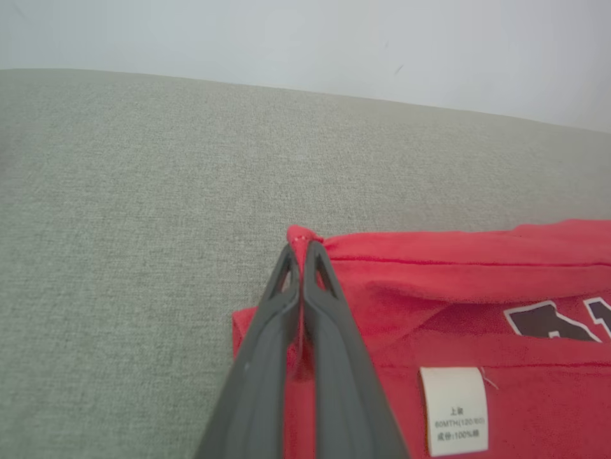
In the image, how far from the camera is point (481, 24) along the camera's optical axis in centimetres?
51.5

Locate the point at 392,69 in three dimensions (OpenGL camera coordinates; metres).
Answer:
(0.151, 0.278, -0.547)

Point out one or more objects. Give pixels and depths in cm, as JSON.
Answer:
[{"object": "garment", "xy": [495, 319], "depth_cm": 16.2}, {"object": "white care tag", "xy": [456, 410], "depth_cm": 12.2}]

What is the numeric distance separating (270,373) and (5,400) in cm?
12.4

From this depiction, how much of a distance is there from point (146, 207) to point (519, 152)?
35.4 centimetres

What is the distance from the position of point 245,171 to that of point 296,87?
388 mm

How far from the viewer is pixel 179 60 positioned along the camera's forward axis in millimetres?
498

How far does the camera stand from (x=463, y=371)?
0.135 metres

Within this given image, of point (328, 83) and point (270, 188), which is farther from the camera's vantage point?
point (328, 83)

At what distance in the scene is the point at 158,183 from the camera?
0.643 feet

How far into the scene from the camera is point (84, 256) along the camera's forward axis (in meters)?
0.152

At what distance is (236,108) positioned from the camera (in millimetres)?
293

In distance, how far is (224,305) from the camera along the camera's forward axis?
0.483 ft

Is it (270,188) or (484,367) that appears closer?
(484,367)

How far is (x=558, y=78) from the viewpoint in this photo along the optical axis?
585 millimetres

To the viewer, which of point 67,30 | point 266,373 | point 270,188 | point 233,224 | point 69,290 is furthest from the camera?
point 67,30

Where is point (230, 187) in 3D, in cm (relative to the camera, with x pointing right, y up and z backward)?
(-4.9, 2.7, -20.3)

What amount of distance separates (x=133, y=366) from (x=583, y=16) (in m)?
0.794
